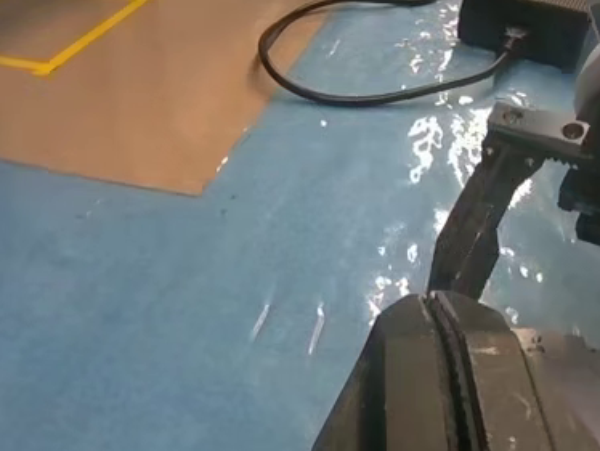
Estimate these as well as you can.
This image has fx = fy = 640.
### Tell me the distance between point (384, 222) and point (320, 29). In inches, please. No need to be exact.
11 in.

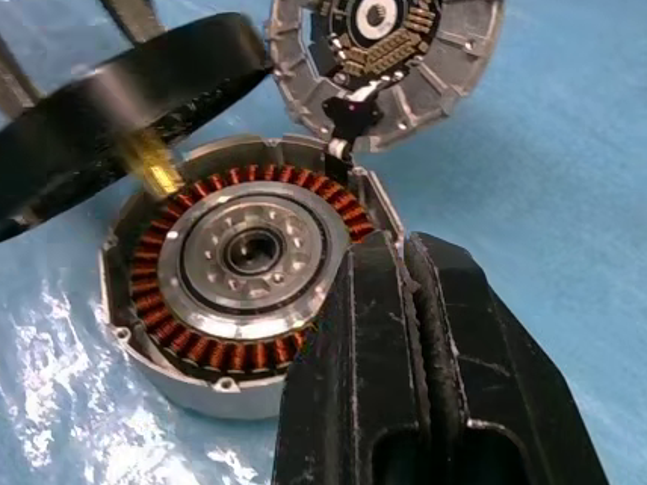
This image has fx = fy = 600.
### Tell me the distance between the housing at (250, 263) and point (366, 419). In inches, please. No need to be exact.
5 in.

